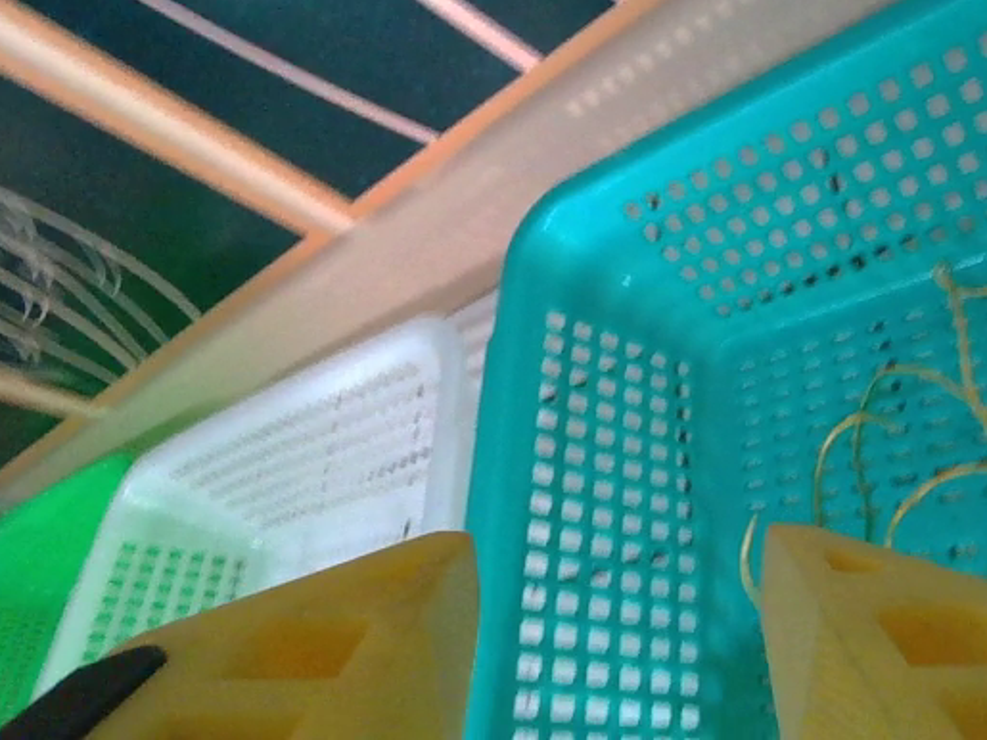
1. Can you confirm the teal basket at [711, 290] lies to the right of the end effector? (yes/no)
yes
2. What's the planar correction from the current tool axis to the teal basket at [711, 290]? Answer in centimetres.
right 4.6 centimetres / down 7.4 centimetres
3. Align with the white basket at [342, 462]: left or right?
left
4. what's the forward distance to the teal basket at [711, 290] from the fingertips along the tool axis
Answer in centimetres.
22.4 centimetres
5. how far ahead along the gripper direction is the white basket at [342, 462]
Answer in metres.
0.286 metres
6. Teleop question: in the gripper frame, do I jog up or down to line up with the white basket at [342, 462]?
down
